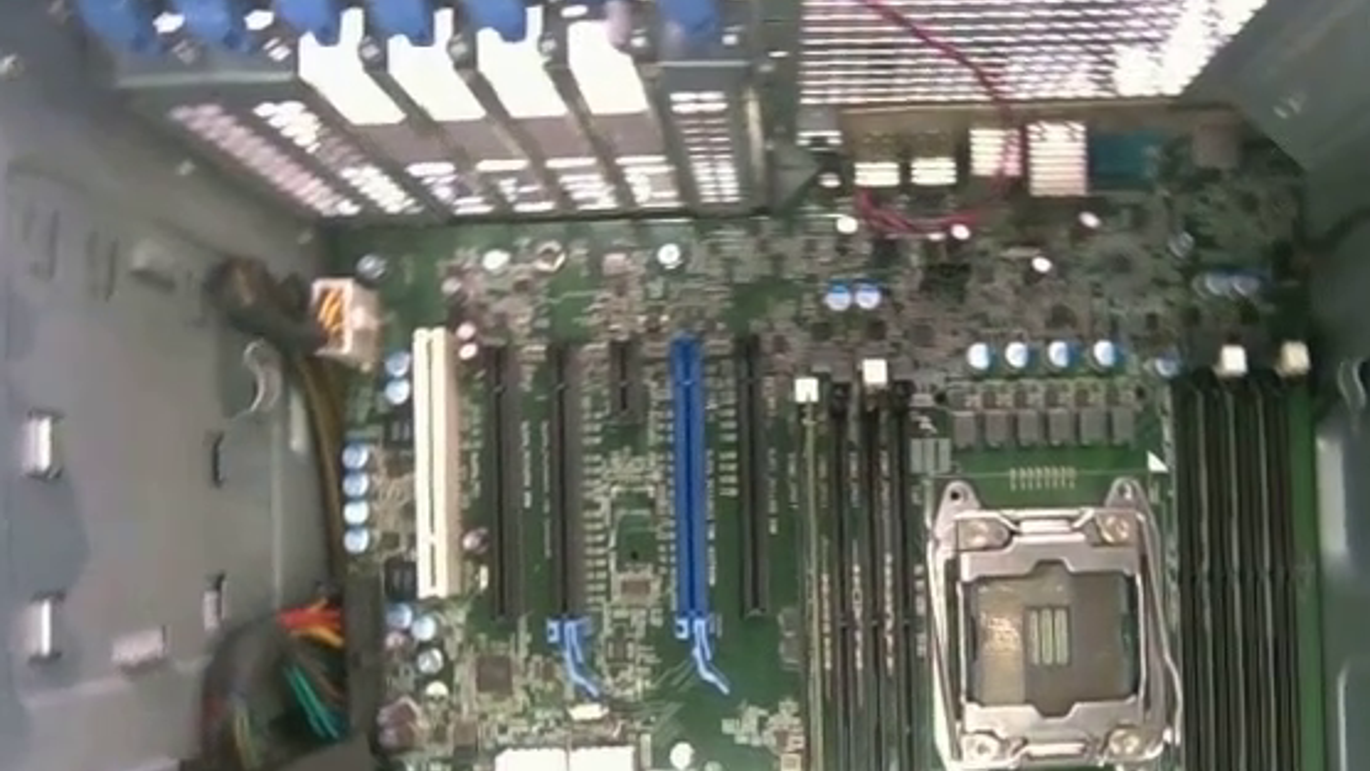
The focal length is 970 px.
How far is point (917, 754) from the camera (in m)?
0.316
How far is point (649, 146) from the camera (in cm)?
26.3
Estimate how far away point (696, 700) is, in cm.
31.7
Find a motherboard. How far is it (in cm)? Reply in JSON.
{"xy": [752, 523], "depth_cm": 31.6}
